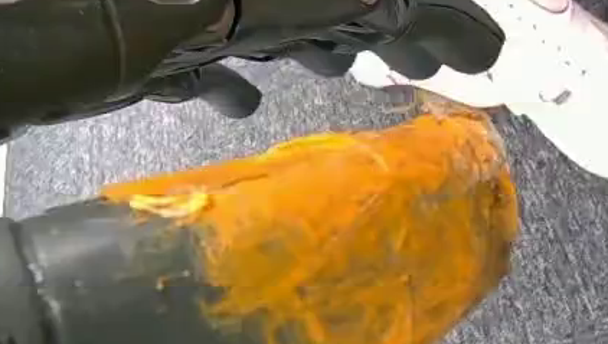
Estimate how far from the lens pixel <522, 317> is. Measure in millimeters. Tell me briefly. Its depth is about 598 millimetres.
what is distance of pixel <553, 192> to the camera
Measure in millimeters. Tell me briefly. Depth: 616 millimetres.
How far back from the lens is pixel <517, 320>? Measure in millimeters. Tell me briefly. It's roughly 598 millimetres from the lens.
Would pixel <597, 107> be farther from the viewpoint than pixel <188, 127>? No.
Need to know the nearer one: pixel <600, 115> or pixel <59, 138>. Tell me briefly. The closer one is pixel <600, 115>.
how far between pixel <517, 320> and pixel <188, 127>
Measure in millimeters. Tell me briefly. Close to 681 millimetres.
